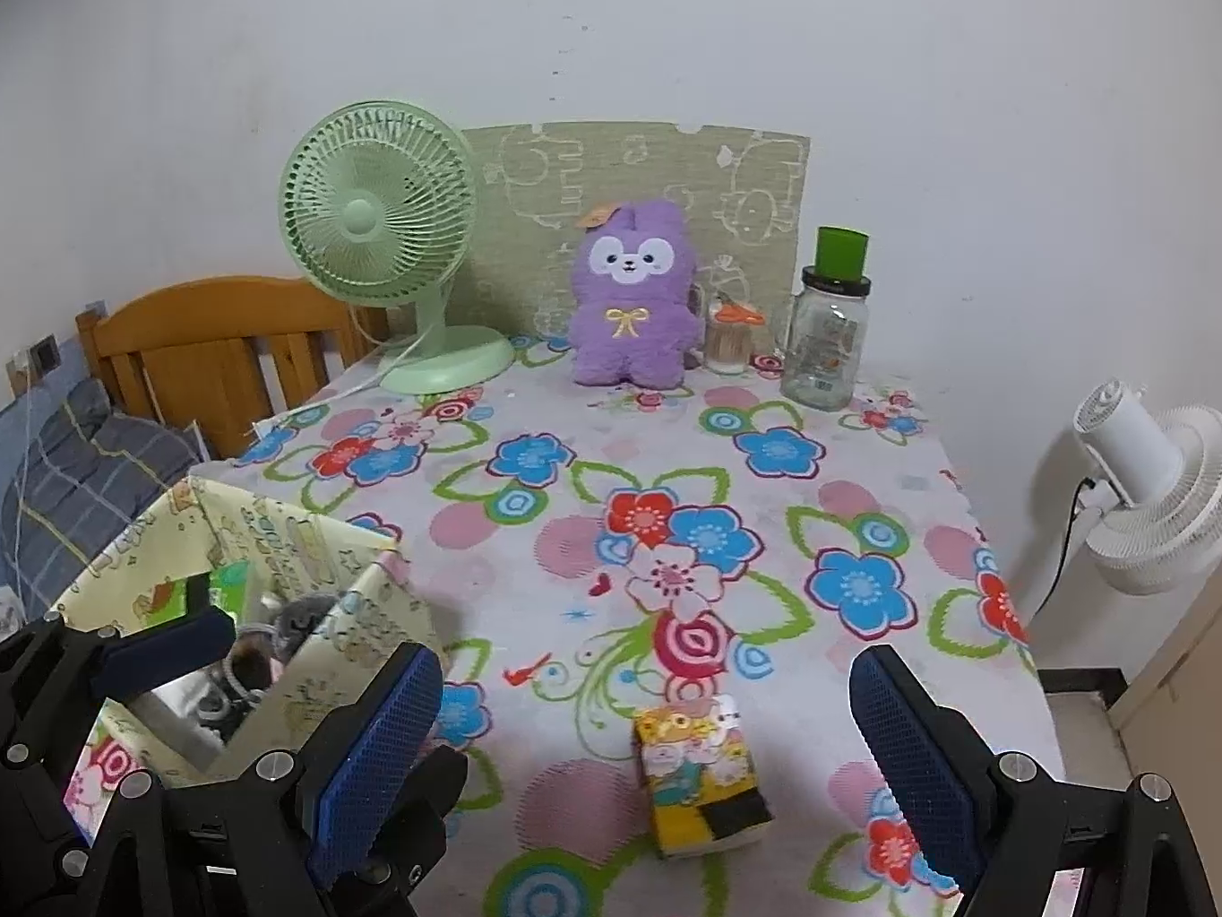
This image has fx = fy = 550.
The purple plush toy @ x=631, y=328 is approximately 11.9 cm in width.
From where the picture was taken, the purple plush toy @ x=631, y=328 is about 54.6 cm away.
